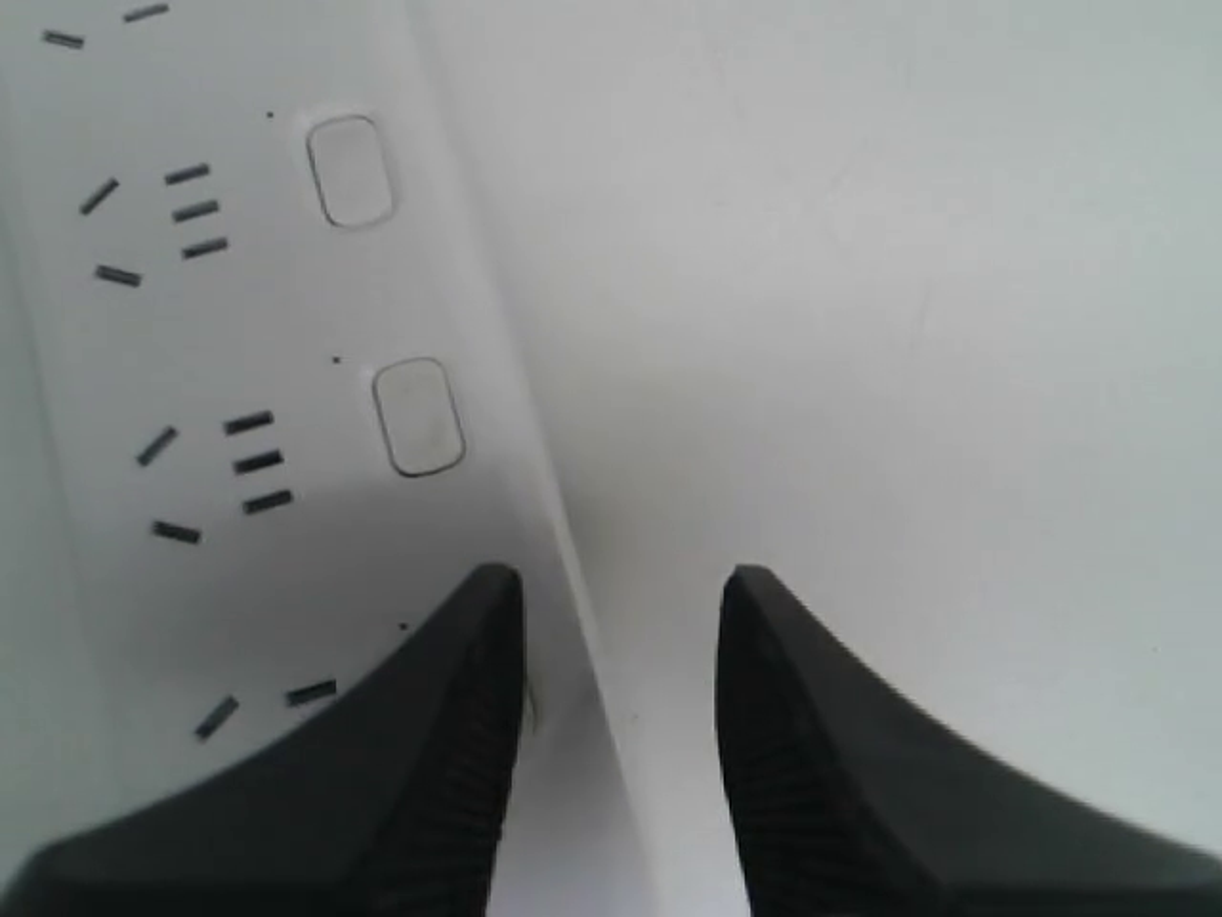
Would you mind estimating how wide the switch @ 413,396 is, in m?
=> 0.012 meters
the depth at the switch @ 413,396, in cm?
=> 15.0 centimeters
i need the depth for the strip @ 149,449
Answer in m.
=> 0.145 meters
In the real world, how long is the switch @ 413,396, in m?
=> 0.018 meters
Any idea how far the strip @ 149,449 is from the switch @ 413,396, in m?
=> 0.040 meters
